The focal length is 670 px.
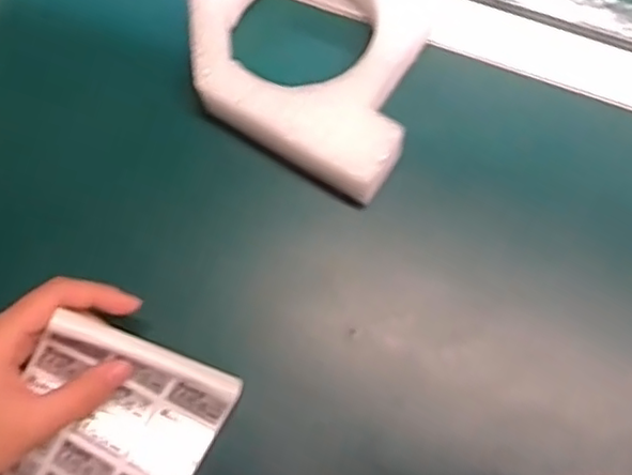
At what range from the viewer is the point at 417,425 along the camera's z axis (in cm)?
37.5

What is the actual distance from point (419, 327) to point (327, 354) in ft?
0.191

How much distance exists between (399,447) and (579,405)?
10.3cm

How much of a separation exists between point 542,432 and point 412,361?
0.080 metres

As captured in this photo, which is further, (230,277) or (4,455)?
(230,277)

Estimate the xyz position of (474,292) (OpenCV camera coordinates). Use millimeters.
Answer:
(95, 33, 398)

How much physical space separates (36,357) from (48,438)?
0.142 ft

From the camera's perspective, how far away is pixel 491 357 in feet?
1.244

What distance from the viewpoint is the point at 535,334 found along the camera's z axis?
385mm

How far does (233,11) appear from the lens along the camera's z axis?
443 millimetres

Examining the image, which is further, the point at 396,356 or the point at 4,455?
the point at 396,356

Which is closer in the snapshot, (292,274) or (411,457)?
(411,457)

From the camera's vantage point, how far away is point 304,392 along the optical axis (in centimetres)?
40.8

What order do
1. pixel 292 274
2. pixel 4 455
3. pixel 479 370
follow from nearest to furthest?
pixel 4 455
pixel 479 370
pixel 292 274

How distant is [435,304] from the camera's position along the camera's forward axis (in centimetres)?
39.8

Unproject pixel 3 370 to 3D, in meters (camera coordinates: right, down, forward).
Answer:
(-0.155, 0.066, 0.337)

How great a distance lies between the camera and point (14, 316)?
0.339m

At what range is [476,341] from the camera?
38.5 cm

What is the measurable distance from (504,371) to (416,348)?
0.051 meters

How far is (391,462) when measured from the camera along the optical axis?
0.374 m

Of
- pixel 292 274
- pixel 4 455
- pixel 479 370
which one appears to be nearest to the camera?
pixel 4 455

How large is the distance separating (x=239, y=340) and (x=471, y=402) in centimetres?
14.7

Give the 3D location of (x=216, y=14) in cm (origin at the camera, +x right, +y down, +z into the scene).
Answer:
(-6.4, -14.4, 42.8)
